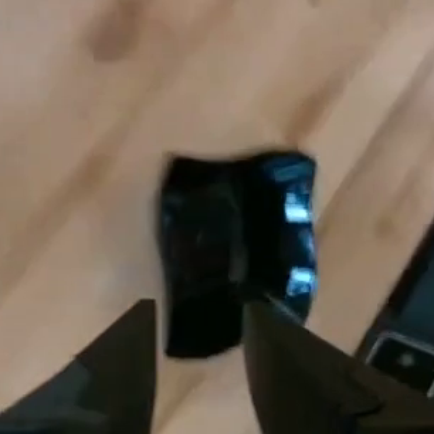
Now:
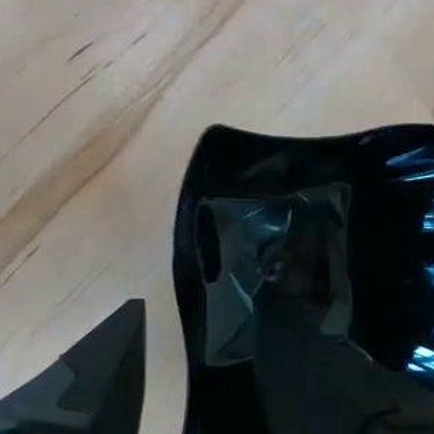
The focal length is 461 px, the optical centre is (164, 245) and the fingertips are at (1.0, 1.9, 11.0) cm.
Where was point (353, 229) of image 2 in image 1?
[245, 214]
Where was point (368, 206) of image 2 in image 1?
[253, 200]
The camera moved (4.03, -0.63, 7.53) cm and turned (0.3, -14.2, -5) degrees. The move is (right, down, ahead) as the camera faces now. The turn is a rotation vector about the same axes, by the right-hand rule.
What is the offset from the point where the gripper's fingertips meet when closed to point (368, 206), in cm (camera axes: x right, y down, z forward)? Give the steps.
Same point in image 1: (253, 200)
Lens distortion: small
Corrected for the turn = (253, 200) rotated by (-0.3, 14.2, 5) degrees = (384, 213)
Shift in x = 384 - 368 = 16 px
Pixels from centre = 384 - 164 = 220 px
Depth = (focal length * move right - pixels from centre * move ahead) / shift = (461 * 4.03 - 220 * 7.53) / 16 = (1857.83 - 1656.6) / 16 = 201.23 / 16 = 12.6 cm
Right of the camera = (x - centre x) * depth / focal length = (368 - 164) * 12.6 / 461 = 5.6 cm
Down from the camera = (y - centre y) * depth / focal length = (206 - 245) * 12.6 / 461 = -1.1 cm
Offset = (right, down, depth) - fingertips = (5.6, -1.1, 12.6) - (1.0, 1.9, 11.0) = (4.6, -3.0, 1.6) cm
If I closed now, would that point be between the fingertips? no
